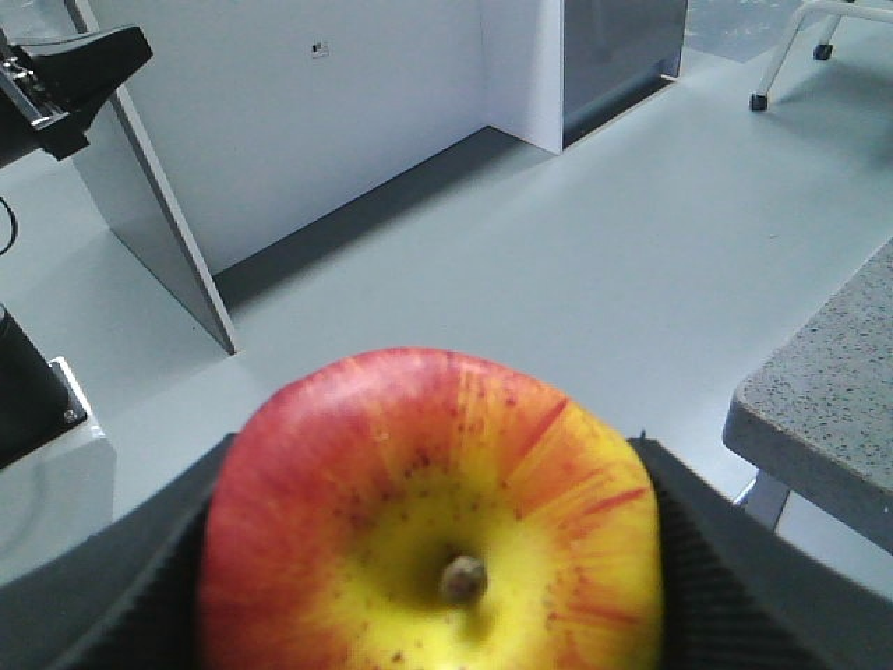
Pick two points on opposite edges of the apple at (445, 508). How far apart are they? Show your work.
Real span ≈ 5.8 cm
Endpoints: (209, 508), (656, 508)
Span in the image = 656 − 209 = 447 px
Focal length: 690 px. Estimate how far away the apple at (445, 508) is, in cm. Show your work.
Distance from the camera = focal length × real span ÷ span in the image = 690 × 5.8 ÷ 447 = 9.0 cm
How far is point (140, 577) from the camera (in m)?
0.075
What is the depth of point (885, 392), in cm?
35.5
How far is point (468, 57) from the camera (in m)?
2.158
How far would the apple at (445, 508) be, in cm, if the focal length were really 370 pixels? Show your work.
Distance from the camera = focal length × real span ÷ span in the image = 370 × 5.8 ÷ 447 = 4.8 cm
